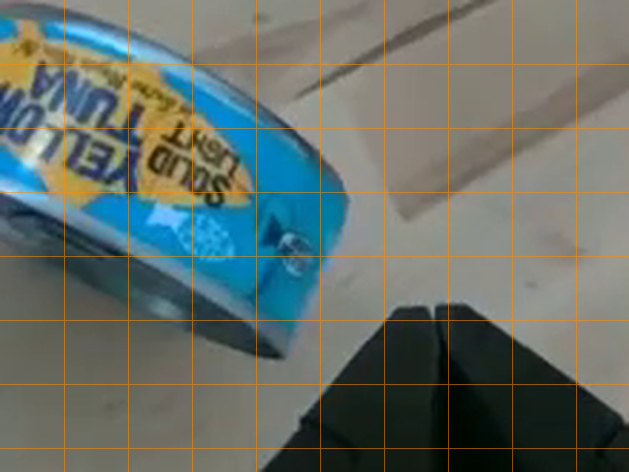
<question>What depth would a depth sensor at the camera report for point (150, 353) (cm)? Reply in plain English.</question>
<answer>Point (150, 353) is at a depth of 23.1 cm.</answer>
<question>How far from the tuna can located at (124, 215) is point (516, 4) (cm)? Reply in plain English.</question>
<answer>The actual distance between point (516, 4) and the tuna can located at (124, 215) is close to 16.8 cm.</answer>
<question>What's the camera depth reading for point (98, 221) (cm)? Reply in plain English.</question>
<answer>Point (98, 221) appears at a camera distance of 14.7 cm.</answer>
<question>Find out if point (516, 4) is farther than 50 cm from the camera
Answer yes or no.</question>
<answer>No.</answer>
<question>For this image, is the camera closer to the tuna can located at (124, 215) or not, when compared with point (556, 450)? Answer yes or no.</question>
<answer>No.</answer>
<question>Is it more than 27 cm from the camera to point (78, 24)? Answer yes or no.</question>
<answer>No.</answer>
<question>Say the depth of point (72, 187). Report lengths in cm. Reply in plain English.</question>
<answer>Point (72, 187) lies at roughly 14.7 cm from the camera.</answer>
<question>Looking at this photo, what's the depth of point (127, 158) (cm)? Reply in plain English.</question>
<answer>The camera is separated from point (127, 158) by 14.8 cm.</answer>
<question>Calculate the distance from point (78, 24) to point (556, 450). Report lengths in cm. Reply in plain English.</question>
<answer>The distance separating point (78, 24) and point (556, 450) is roughly 11.4 cm.</answer>
